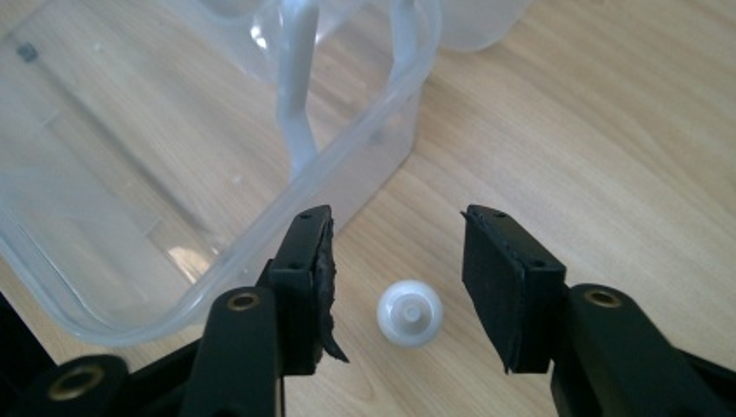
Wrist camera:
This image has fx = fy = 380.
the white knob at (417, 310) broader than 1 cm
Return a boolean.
True
